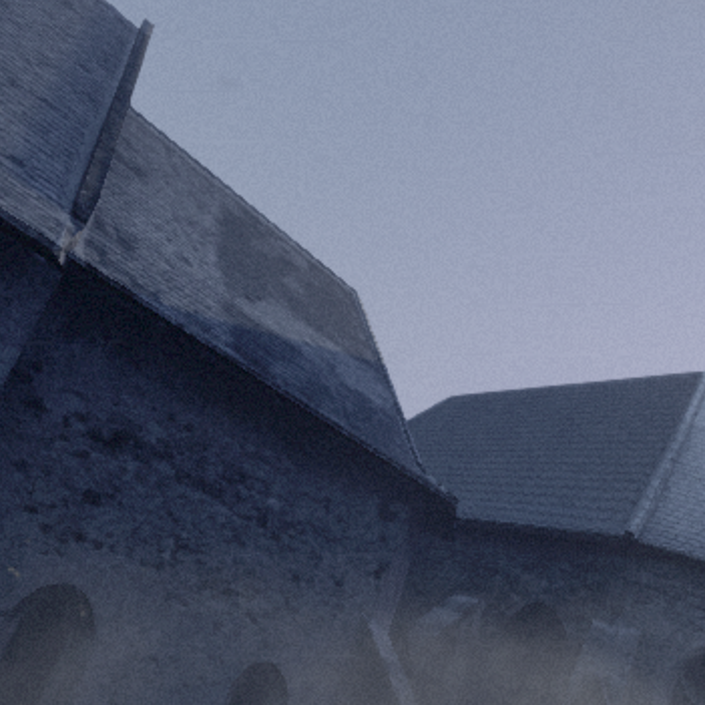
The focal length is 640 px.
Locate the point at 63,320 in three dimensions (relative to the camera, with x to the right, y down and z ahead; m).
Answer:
(-3.14, -0.32, 6.87)

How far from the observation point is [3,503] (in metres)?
6.16

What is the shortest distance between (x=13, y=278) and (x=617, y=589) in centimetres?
896

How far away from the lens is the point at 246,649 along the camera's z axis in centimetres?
764

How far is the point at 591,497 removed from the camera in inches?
427

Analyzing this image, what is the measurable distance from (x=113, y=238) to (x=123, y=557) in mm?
3788

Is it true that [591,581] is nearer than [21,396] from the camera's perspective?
No

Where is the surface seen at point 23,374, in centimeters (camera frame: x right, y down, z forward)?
(-344, 25, 651)

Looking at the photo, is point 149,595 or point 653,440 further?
point 653,440

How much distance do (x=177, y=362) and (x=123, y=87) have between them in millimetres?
4601

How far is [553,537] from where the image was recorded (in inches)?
402

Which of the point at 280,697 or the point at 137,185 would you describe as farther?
the point at 137,185

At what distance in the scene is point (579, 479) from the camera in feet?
37.9

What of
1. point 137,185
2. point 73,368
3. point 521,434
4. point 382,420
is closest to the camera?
point 73,368

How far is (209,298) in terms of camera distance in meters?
8.67

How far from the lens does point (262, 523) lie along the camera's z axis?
8079 millimetres

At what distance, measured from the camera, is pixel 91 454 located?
6.82 metres

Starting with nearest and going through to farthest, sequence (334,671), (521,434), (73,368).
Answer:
(73,368)
(334,671)
(521,434)

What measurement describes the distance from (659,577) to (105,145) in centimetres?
948

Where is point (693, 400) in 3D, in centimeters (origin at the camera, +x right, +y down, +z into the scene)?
(644, 102, 1271)

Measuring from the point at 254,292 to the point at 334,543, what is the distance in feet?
13.1

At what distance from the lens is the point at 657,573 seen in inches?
363

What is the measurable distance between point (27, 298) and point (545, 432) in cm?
1083
